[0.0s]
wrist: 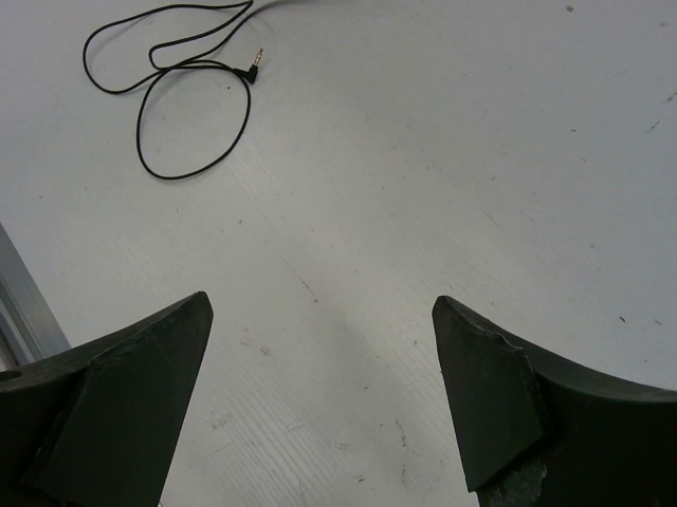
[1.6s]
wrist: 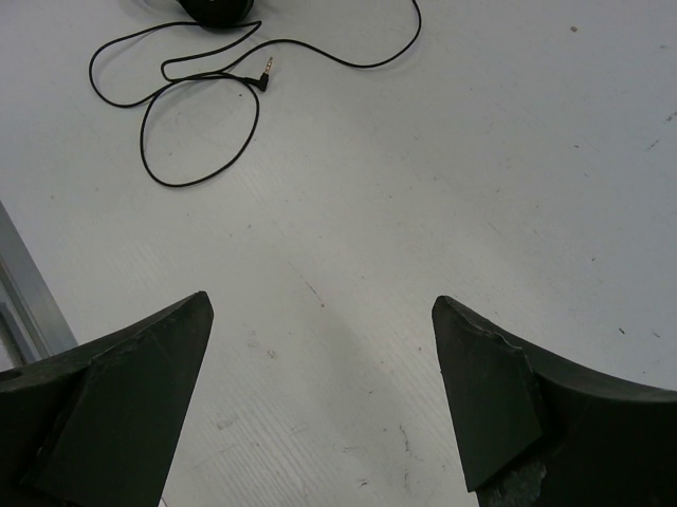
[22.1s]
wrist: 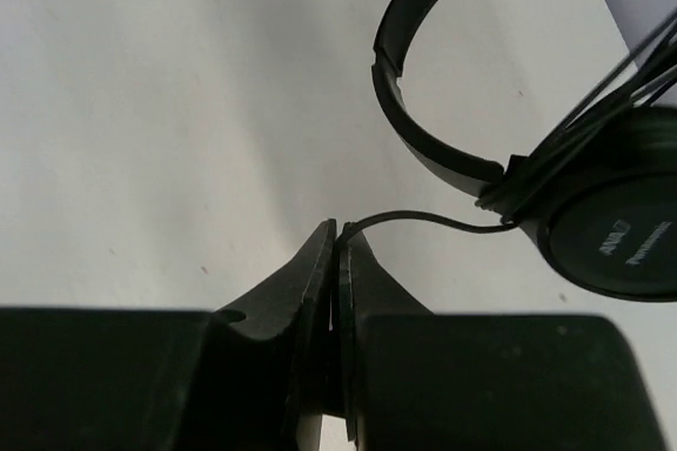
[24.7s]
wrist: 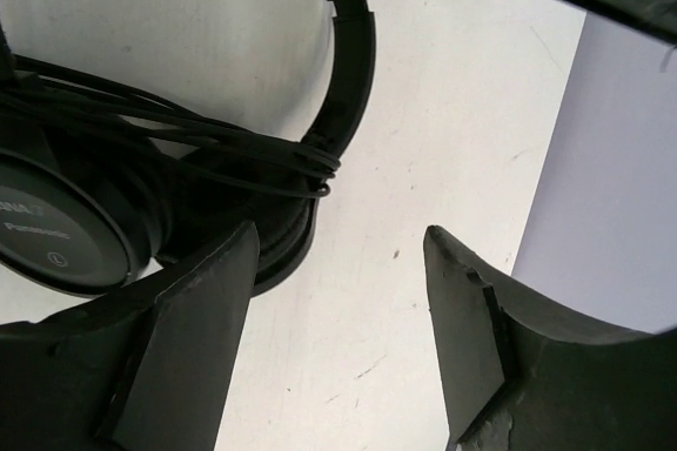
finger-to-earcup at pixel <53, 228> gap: 3.4 in
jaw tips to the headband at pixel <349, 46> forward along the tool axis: 4.5 in
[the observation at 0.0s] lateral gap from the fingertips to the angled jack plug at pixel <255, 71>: 2.6 in to the left
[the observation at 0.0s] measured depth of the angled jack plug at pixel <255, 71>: 13.8 in
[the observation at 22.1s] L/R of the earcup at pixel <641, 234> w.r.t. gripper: Right
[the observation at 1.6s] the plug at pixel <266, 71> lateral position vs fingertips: 2.3 in to the left
